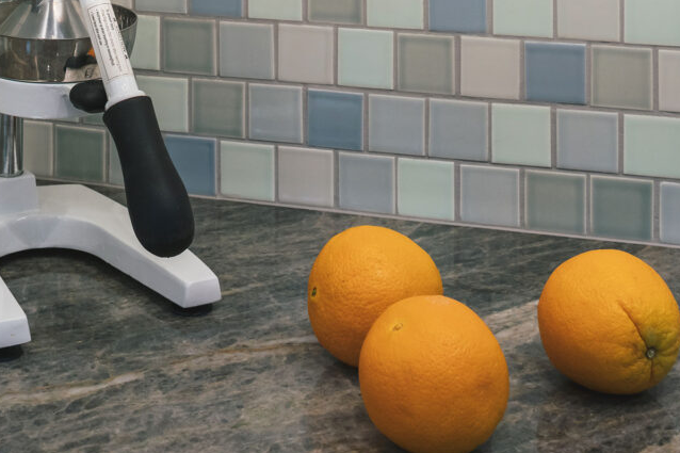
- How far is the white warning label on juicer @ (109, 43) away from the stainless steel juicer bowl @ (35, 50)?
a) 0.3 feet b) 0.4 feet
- a)
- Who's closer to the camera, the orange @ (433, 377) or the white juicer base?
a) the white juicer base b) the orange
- b)
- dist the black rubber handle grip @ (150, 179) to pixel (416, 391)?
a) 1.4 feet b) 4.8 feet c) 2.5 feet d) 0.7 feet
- d)
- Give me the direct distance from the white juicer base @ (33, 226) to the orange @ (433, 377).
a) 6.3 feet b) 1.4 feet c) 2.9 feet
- b)
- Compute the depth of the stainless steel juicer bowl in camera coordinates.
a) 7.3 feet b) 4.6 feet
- b)
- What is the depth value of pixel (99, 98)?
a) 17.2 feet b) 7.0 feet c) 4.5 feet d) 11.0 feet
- c)
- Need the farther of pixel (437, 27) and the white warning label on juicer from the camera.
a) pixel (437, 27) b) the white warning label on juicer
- a)
